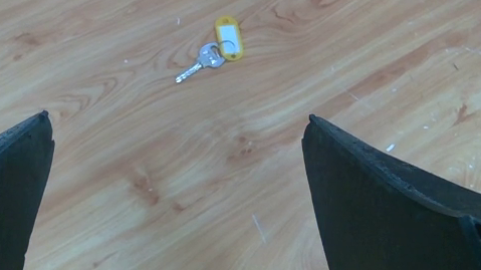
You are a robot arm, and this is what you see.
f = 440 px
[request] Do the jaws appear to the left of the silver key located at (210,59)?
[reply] yes
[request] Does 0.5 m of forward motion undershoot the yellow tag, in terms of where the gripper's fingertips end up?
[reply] no
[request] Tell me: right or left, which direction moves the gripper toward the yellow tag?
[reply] right
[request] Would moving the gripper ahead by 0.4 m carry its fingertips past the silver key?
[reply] yes
